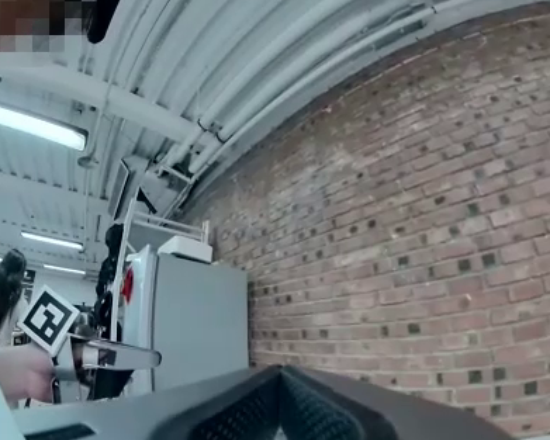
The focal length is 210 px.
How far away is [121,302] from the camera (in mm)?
1068

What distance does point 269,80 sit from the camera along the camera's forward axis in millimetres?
1295

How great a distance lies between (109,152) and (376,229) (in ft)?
9.07

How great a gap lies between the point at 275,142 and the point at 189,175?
3.183 feet

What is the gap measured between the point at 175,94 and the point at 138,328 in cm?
184.7

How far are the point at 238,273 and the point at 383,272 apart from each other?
74.6 centimetres

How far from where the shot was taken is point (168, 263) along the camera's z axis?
85.6 cm

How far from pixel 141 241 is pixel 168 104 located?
1.24 m

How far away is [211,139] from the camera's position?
1690mm

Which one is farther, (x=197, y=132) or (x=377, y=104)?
(x=197, y=132)

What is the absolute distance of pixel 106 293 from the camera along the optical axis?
1.21 metres

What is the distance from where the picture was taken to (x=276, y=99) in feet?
4.42

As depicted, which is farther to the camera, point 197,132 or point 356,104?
point 197,132

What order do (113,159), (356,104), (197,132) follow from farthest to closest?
(113,159), (197,132), (356,104)

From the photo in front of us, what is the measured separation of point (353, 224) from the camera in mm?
878

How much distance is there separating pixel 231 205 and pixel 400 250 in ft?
4.28

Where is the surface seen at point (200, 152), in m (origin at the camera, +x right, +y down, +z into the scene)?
(-0.691, -0.645, 1.937)

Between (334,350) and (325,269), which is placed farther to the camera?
(325,269)

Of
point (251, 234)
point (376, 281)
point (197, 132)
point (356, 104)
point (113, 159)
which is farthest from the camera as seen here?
point (113, 159)

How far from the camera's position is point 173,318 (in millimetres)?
776

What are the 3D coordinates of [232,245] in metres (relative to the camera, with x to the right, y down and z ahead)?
(-0.305, 0.178, 1.494)

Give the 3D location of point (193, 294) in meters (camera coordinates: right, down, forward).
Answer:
(-0.378, 0.331, 0.888)

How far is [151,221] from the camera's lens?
56.18 inches
